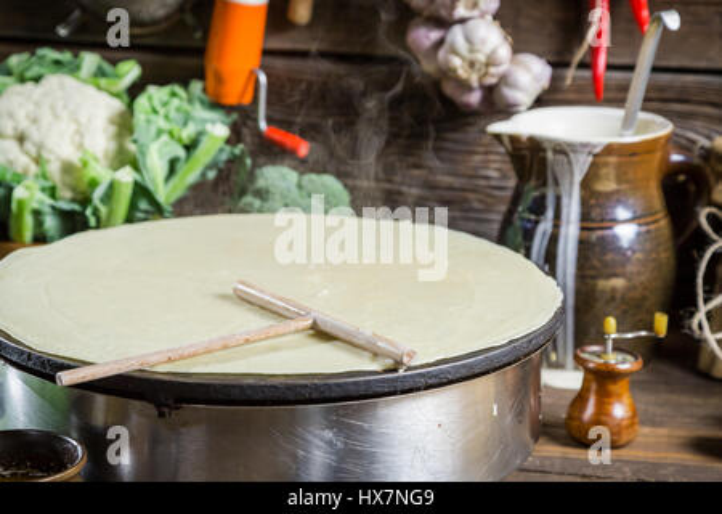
(1) Along whichever side is longest, how long is the wooden pepper grinder located at <608, 386>?
1) 6 cm
2) 11 cm
Solution: 2)
(2) How wide must the gripper open to fit around the clay pitcher located at <594, 212>?
1) 7 cm
2) 26 cm
3) 11 cm
4) 17 cm
Solution: 4)
(3) Between the wooden pepper grinder located at <608, 386> and the broccoli floret located at <291, 190>, which is at greater depth?
1) the wooden pepper grinder
2) the broccoli floret
Solution: 2)
(4) What depth does the camera see the clay pitcher located at <594, 212> at?
1) 120 cm
2) 1222 cm
3) 564 cm
4) 261 cm
Solution: 1)
